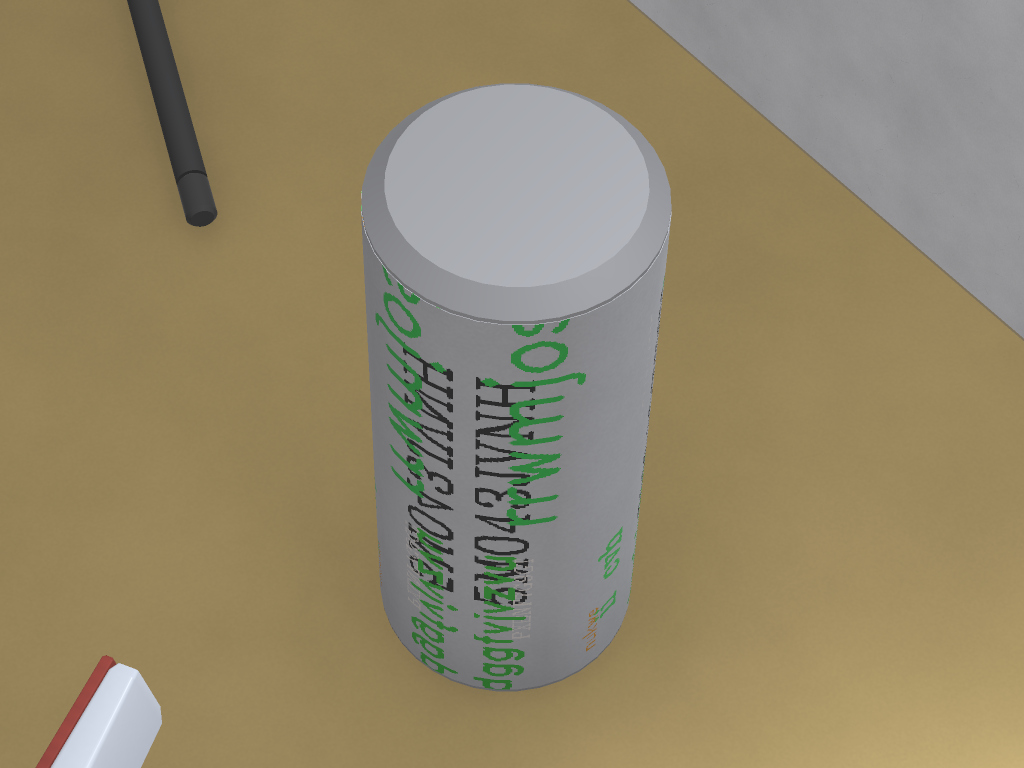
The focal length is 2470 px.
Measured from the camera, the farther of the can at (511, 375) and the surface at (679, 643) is the surface at (679, 643).
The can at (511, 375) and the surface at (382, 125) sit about 0.20 metres from each other.
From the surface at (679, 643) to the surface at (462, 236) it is 0.14 metres.
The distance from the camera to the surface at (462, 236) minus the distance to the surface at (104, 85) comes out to -0.20 metres.
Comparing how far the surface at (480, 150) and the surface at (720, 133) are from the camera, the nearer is the surface at (480, 150).
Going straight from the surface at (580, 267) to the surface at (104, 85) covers 0.24 metres.
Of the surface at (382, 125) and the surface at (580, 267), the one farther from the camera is the surface at (382, 125).
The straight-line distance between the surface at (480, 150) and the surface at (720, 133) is 0.19 metres.
